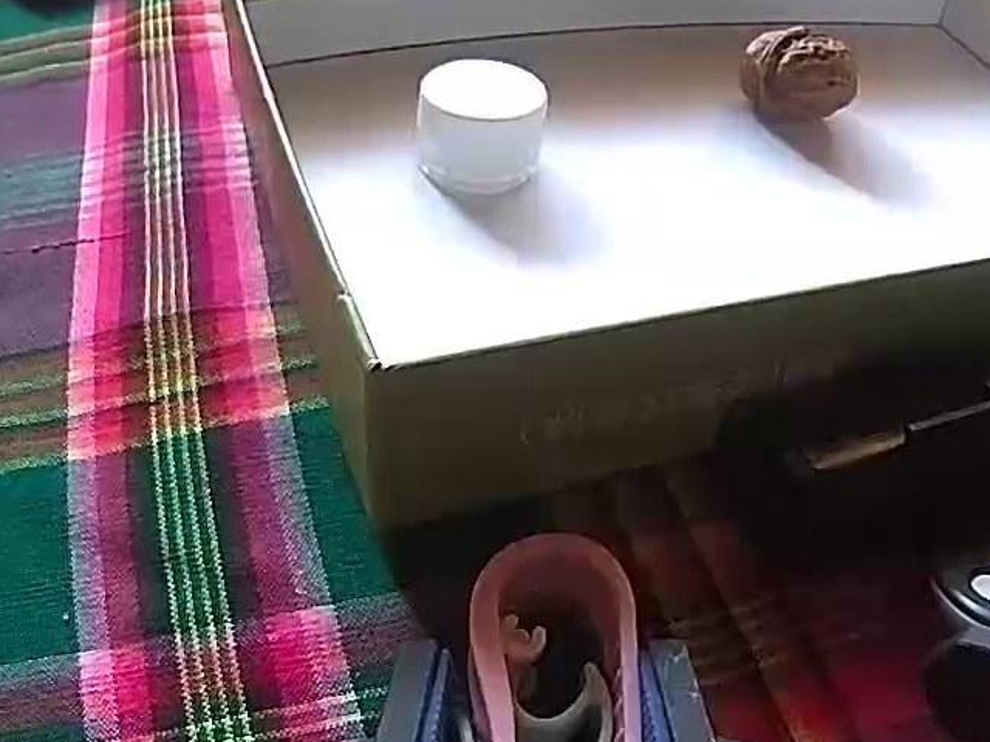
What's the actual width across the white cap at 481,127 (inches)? 1.0 in.
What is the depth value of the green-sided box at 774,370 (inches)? 5.7 in.
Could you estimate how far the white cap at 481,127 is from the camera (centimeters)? 18.4 cm.
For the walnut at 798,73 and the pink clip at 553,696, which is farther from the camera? The walnut.
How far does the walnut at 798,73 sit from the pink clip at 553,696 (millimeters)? 166 mm.
